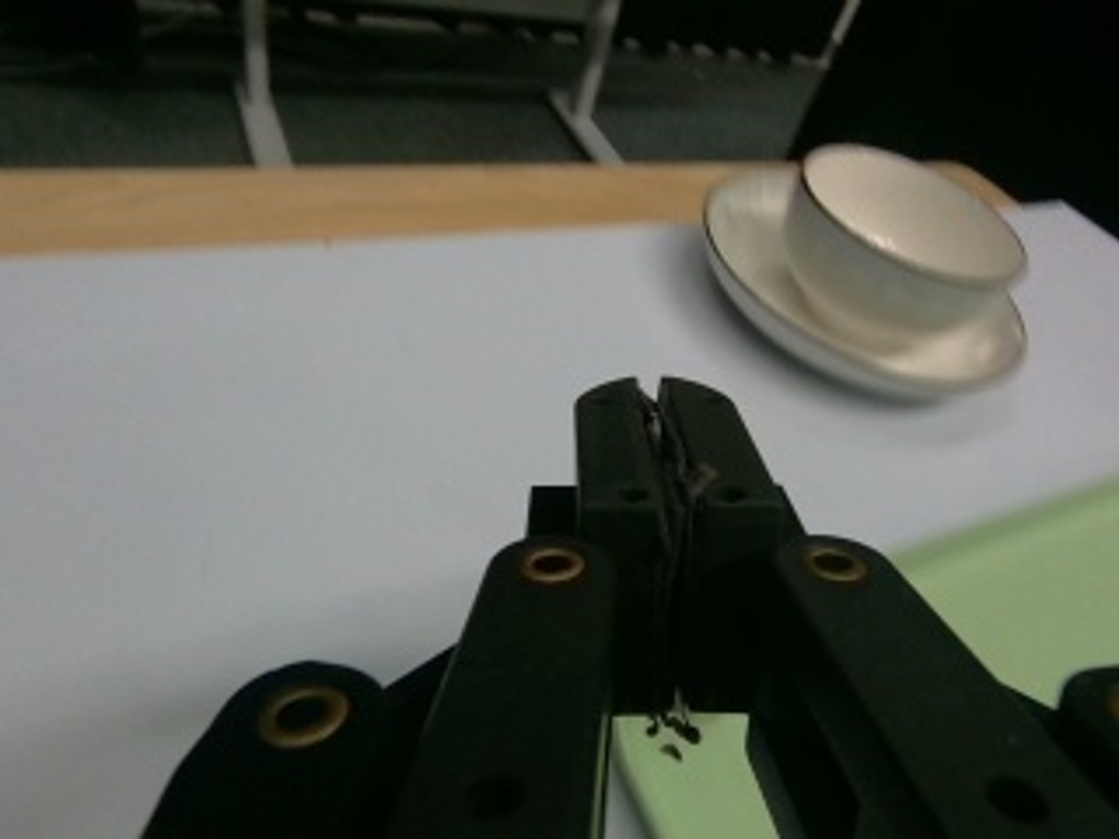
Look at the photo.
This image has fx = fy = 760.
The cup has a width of 10.2 centimetres.
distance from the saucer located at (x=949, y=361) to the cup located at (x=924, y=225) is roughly 7.7 centimetres
